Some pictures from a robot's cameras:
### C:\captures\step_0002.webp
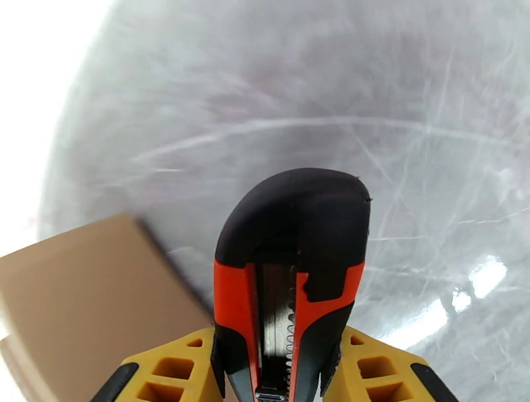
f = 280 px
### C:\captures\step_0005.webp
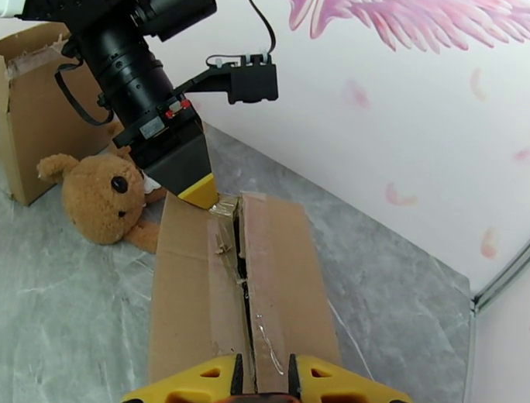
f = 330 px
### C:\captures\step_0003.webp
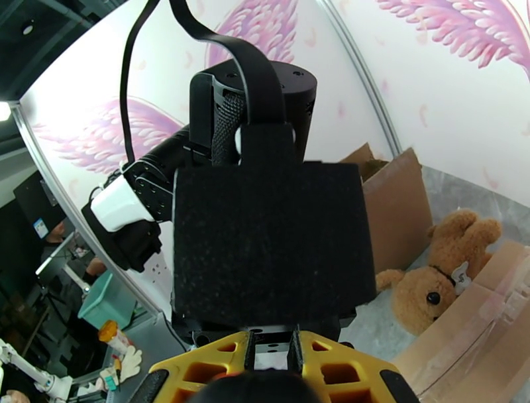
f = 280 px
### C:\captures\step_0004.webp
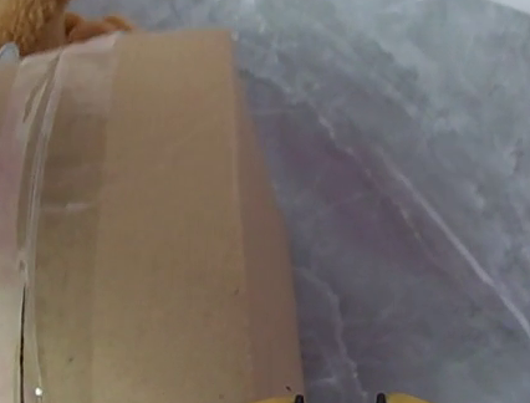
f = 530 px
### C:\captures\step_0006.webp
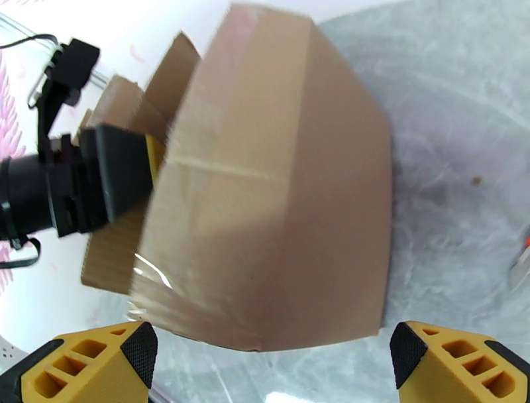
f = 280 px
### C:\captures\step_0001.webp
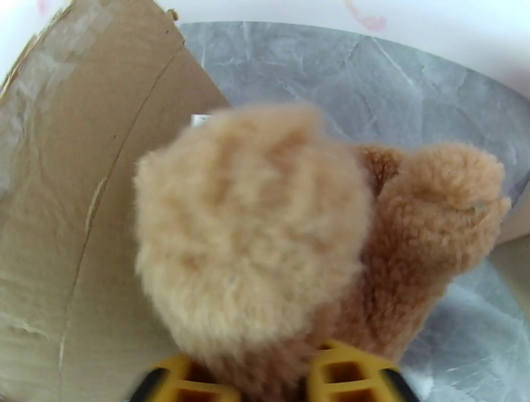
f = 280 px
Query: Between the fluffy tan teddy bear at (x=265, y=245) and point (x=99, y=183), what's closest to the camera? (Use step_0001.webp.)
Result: The fluffy tan teddy bear at (x=265, y=245).
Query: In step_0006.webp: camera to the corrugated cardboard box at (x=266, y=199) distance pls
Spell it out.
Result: Fourteen centimetres.
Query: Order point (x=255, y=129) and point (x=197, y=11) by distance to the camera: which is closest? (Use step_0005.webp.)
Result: Point (x=197, y=11).
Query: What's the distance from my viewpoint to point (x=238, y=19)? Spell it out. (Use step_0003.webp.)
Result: Sixty-nine centimetres.
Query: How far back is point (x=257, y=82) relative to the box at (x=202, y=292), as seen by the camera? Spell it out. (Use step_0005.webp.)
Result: Four centimetres.
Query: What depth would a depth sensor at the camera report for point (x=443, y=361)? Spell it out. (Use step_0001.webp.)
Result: Seventeen centimetres.
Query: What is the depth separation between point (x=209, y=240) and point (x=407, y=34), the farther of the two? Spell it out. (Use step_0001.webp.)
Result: Nineteen centimetres.
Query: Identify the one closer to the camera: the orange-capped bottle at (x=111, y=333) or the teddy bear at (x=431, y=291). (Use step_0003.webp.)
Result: The teddy bear.
